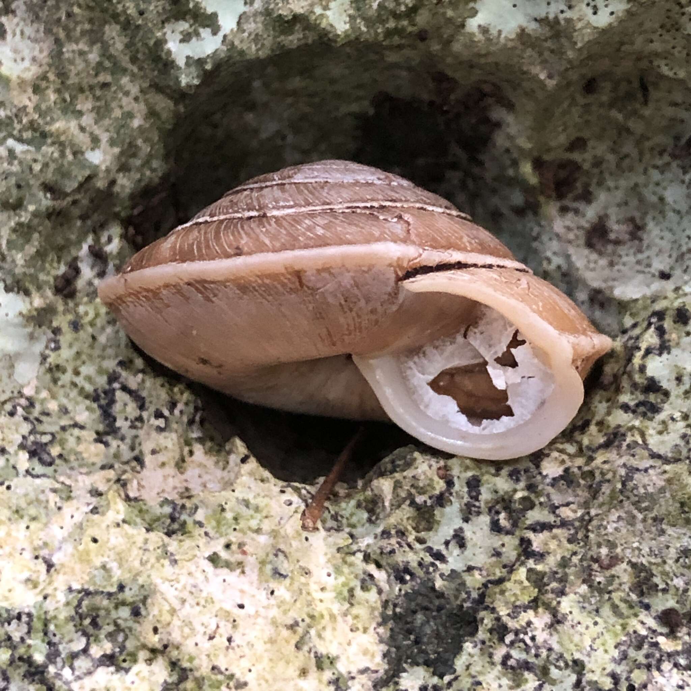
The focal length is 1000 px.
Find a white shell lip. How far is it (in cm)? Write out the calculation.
Pixel: (496, 440)
Opposite edges: (365, 378), (581, 386)
Size in the image = √((581 - 365)² + (386 - 378)²) = 216 px
Physical size ≈ 1.1 cm
Depth = focal length × physical size / size in the image = 1000 × 1.1 / 216 = 5.1 cm
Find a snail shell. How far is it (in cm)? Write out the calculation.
Pixel: (361, 312)
Opposite edges: (133, 257), (589, 367)
Size in the image = √((589 - 133)² + (367 - 257)²) = 469 px
Physical size ≈ 2.3 cm
Depth = focal length × physical size / size in the image = 1000 × 2.3 / 469 = 4.9 cm
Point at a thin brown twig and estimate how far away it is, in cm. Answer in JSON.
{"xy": [327, 486], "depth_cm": 5.3}
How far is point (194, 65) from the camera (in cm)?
5.4
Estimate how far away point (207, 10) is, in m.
0.053
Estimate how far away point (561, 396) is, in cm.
5.0
